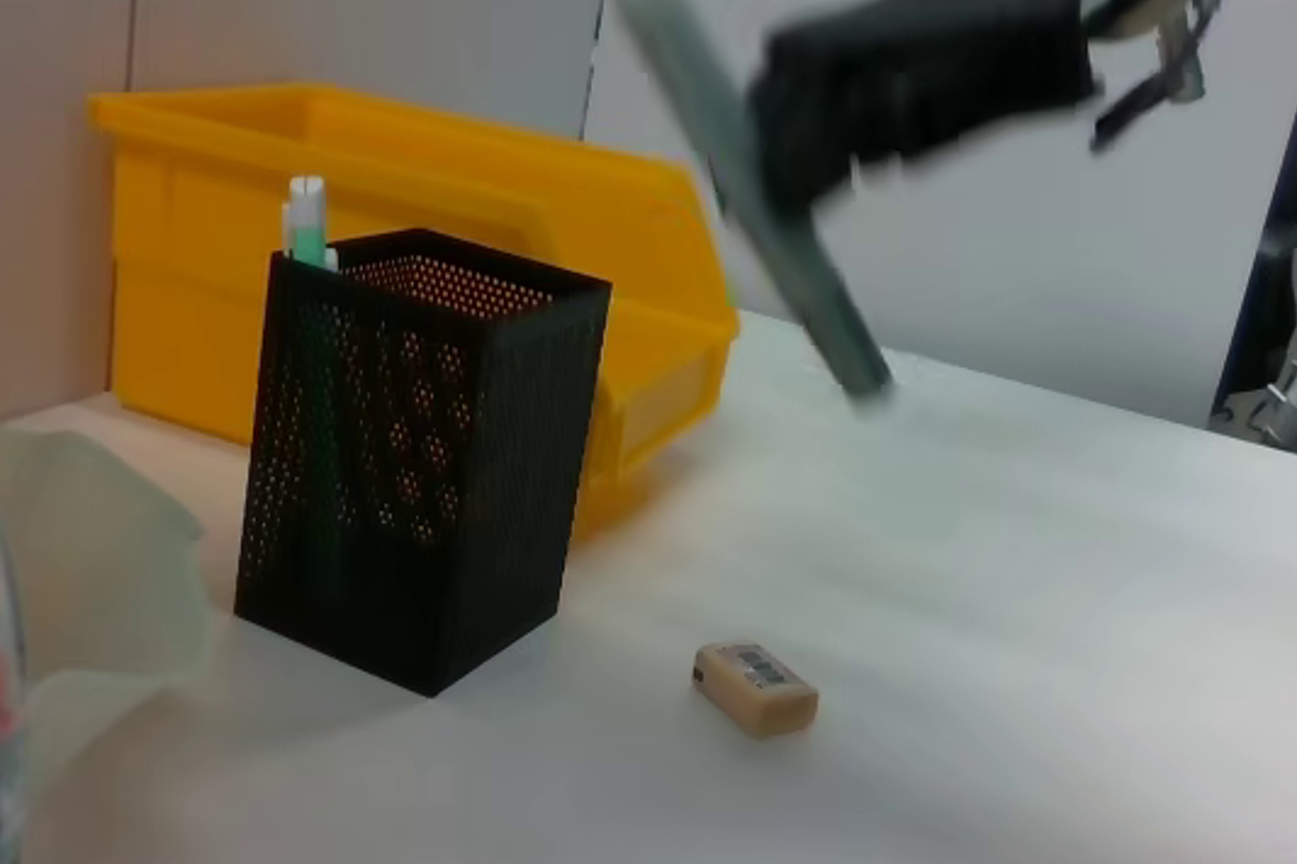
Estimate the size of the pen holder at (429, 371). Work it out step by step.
Physical size ≈ 13.5 cm
Endpoints: (376, 674), (447, 237)
Size in pixels = √((447 - 376)² + (674 - 237)²) = 443 px
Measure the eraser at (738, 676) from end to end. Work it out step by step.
Physical size ≈ 3.5 cm
Endpoints: (705, 648), (802, 729)
Size in pixels = √((802 - 705)² + (729 - 648)²) = 126 px
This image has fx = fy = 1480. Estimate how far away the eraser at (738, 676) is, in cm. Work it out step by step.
Distance from the camera = focal length · physical size / size in pixels = 1480 · 3.5 / 126 = 41.1 cm
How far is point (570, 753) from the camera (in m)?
0.392
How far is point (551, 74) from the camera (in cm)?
88.2
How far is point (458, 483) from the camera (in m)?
0.392
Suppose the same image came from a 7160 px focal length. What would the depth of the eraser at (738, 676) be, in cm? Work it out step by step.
Distance from the camera = focal length · physical size / size in pixels = 7160 · 3.5 / 126 = 198.9 cm
